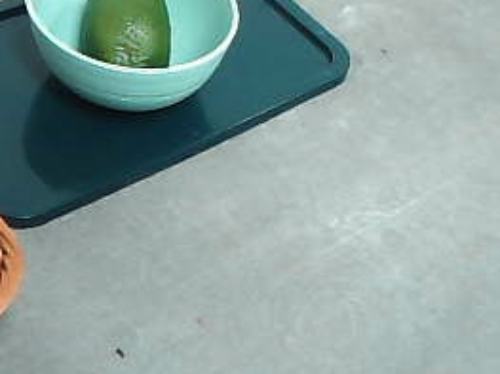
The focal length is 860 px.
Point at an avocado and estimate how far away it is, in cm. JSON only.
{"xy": [126, 19], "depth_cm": 49.1}
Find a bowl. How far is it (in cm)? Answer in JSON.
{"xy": [202, 4], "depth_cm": 51.8}
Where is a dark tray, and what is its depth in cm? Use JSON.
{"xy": [42, 150], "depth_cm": 47.4}
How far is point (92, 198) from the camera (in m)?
0.460
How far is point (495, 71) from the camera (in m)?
0.594
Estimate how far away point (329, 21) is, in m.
0.598
